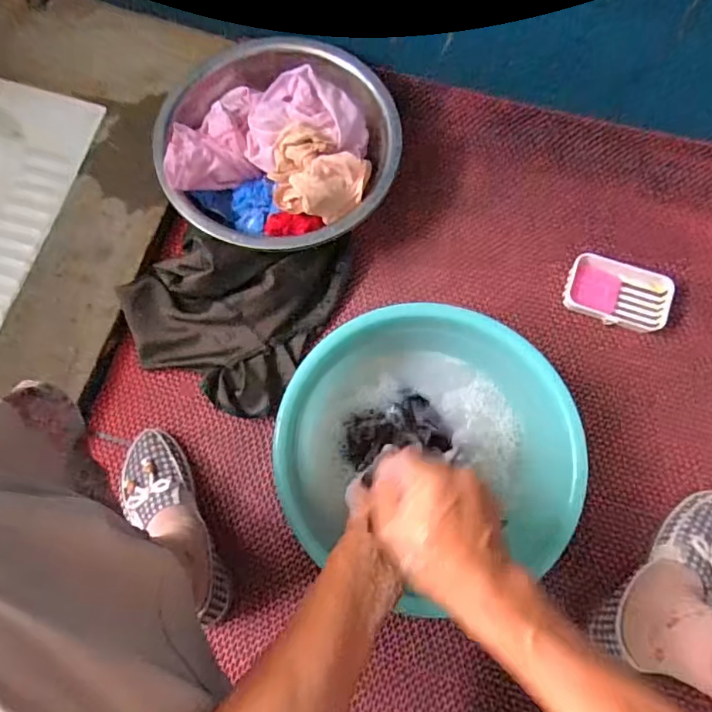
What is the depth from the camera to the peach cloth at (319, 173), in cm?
67.8
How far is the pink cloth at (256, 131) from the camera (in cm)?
72.5
